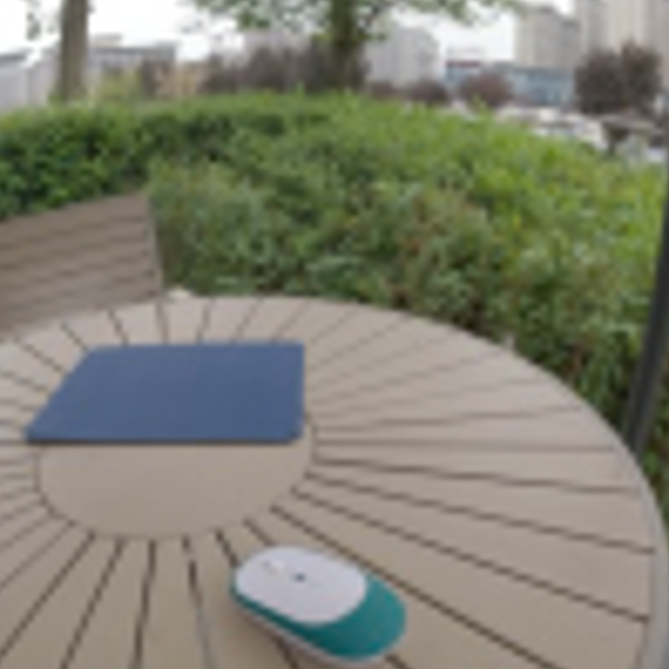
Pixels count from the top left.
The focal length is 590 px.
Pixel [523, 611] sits 308 mm from the camera.
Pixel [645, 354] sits 897 mm from the camera.
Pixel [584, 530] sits 380 mm from the camera.
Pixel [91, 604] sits 309 mm from the camera.
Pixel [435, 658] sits 277 mm from the camera.
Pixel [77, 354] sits 654 mm from the camera.
